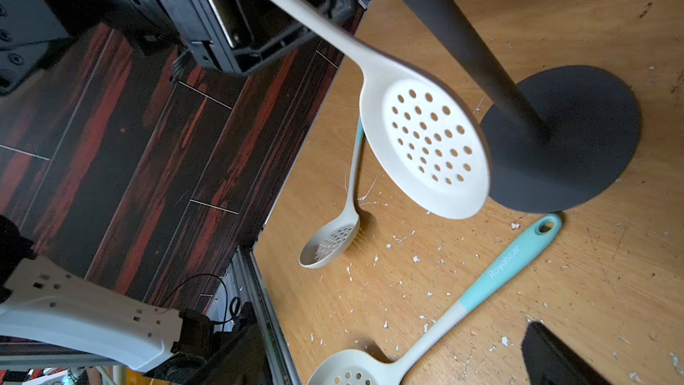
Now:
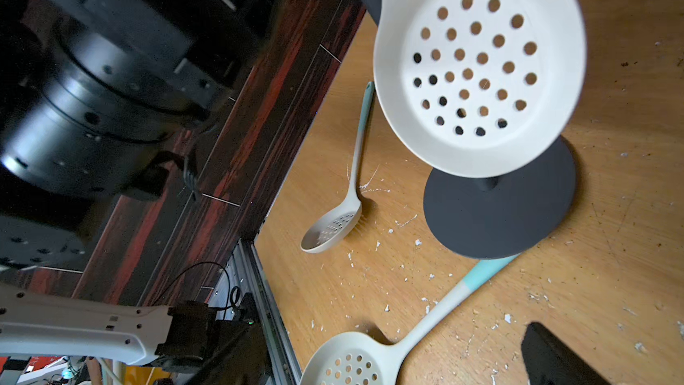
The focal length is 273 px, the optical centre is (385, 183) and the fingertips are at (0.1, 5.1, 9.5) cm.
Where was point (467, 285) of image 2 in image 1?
[464, 305]
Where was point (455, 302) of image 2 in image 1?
[453, 322]
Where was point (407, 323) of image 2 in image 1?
[405, 341]
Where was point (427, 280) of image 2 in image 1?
[425, 298]
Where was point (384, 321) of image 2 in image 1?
[382, 338]
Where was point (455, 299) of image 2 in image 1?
[452, 318]
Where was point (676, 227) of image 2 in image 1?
[669, 258]
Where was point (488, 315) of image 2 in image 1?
[485, 337]
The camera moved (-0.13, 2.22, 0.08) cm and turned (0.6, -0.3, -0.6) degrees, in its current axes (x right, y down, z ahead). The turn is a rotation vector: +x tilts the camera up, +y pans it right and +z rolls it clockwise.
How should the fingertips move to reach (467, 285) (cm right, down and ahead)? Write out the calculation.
In image 1: (464, 305)
Lens distortion: small
With the camera's turn undone = (464, 305) rotated by (-0.6, 0.3, 0.6) degrees = (465, 309)
Shift in y = 309 - 285 = 24 px
Pixels from centre = 309 - 183 = 126 px
Depth = (focal length * move down - pixels from centre * move ahead) / shift = (273 * 2.22 - 126 * 0.08) / 24 = (606.06 - 10.08) / 24 = 595.98 / 24 = 24.8 cm
Right of the camera: about 7.5 cm
Down from the camera: about 8.6 cm
Offset = (right, down, depth) - fingertips = (7.5, 8.6, 24.8) - (0.1, 5.1, 9.5) = (7.4, 3.5, 15.3) cm
Is that point where the fingertips would close? no
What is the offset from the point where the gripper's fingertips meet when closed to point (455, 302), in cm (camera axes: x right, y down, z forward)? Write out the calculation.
In image 1: (453, 322)
Lens distortion: small, but non-square pixels can throw off triangulation
Depth: about 25.2 cm
Right of the camera: about 6.5 cm
Down from the camera: about 10.2 cm
Offset = (right, down, depth) - fingertips = (6.5, 10.2, 25.2) - (0.1, 5.1, 9.5) = (6.4, 5.1, 15.7) cm
Is that point where the fingertips would close? no
